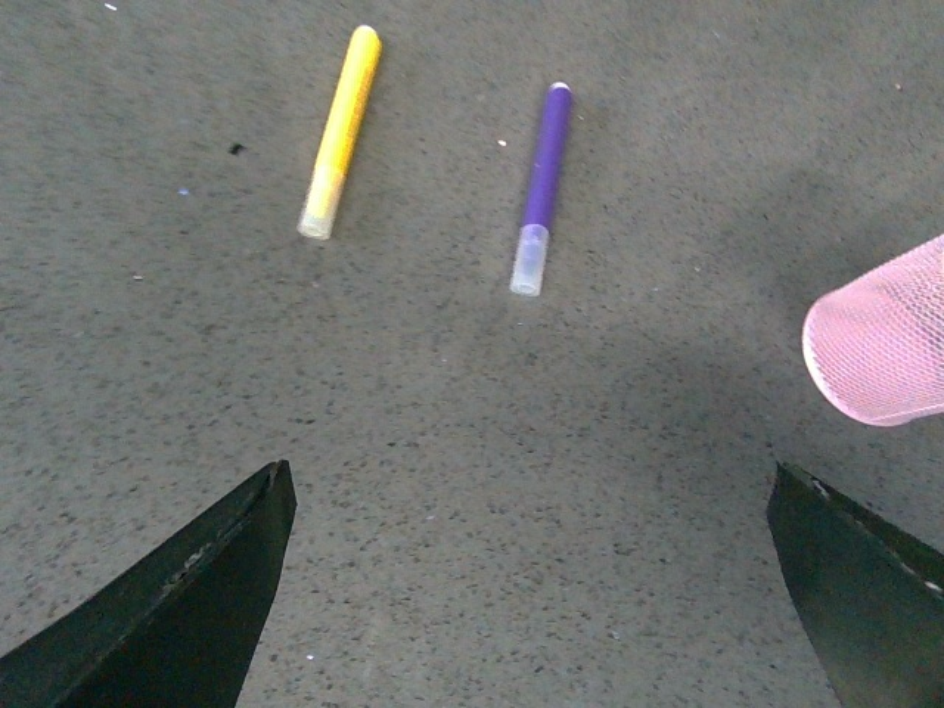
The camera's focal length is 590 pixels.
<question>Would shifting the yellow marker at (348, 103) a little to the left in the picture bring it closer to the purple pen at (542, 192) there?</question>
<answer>No</answer>
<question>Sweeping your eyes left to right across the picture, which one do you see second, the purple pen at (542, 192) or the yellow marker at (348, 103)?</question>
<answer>The purple pen</answer>
